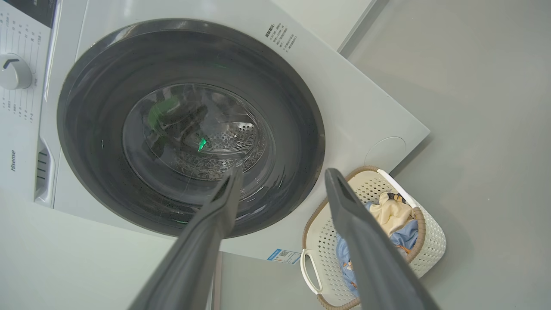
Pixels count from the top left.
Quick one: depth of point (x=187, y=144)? 43.7 cm
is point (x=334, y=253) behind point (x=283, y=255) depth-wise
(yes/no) No
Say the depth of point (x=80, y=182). 37.0 cm
